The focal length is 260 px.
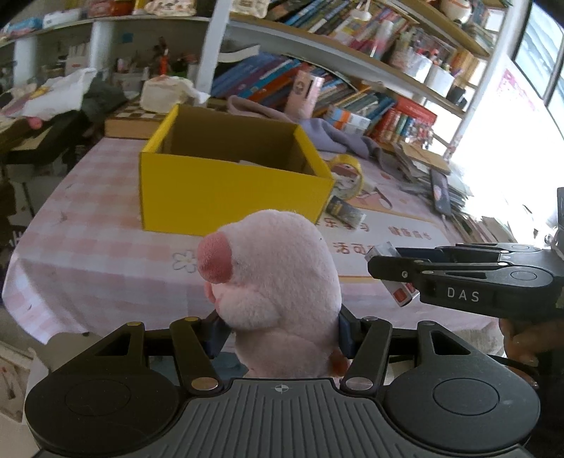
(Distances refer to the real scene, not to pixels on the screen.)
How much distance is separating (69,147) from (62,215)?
33.5cm

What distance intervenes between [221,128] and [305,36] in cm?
46.2

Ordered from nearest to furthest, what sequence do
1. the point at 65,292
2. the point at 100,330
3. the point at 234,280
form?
the point at 234,280 < the point at 65,292 < the point at 100,330

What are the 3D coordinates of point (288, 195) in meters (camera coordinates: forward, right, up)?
(0.326, 0.006, 0.060)

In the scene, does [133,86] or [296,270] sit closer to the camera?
[296,270]

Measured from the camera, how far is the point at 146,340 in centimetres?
8.0

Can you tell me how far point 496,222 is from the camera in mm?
604

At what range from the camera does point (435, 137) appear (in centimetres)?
92.2

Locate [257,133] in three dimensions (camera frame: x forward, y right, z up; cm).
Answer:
(46.4, -4.9, 20.8)

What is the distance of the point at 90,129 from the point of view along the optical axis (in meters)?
0.55

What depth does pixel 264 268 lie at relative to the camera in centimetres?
10.6

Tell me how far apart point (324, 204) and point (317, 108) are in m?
0.62

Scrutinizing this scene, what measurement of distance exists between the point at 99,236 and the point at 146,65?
2.544 feet

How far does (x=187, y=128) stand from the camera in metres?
0.43

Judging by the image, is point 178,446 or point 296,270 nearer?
point 178,446

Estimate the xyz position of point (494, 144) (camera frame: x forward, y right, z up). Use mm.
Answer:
(1171, 1335, 626)

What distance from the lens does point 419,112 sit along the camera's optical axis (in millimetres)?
857

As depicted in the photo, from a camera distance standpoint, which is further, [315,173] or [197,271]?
[315,173]

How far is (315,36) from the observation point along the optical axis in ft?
1.96

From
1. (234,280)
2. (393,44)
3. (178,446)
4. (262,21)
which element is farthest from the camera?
(393,44)

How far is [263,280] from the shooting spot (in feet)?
0.35

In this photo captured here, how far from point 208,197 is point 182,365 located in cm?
26.5

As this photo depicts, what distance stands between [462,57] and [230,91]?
0.90 metres
